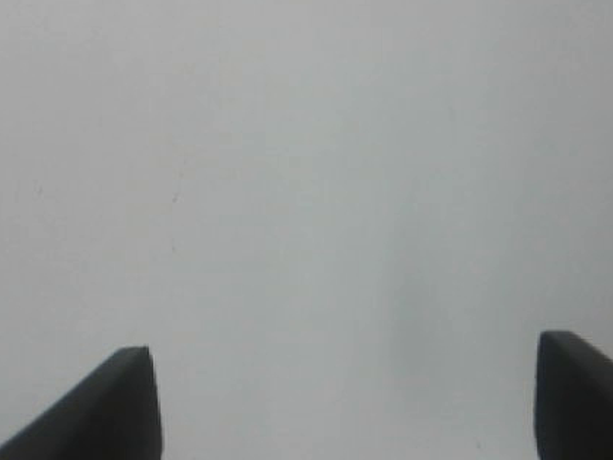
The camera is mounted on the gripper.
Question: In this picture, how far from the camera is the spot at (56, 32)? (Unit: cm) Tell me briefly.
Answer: The spot at (56, 32) has a depth from the camera of 34.4cm.

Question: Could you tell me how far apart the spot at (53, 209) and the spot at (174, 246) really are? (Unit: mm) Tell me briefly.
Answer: The 3D distance between the spot at (53, 209) and the spot at (174, 246) comes to 56mm.

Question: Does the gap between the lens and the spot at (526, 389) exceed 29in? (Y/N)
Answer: N

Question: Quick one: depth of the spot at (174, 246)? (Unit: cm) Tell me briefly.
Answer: The estimated depth of the spot at (174, 246) from the camera is 32.7cm.

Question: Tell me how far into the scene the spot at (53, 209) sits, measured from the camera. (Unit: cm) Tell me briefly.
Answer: The distance from the camera to the spot at (53, 209) is 33.1cm.

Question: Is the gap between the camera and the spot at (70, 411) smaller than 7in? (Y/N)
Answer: Y

